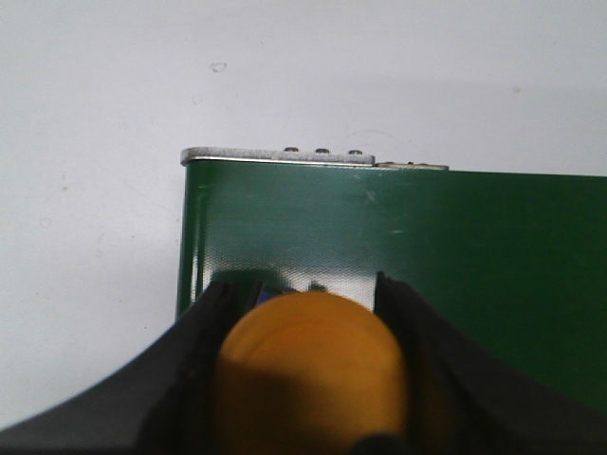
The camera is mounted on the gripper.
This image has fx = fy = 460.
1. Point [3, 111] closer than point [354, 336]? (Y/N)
N
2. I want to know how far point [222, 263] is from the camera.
around 18 centimeters
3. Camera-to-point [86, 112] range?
around 26 centimeters
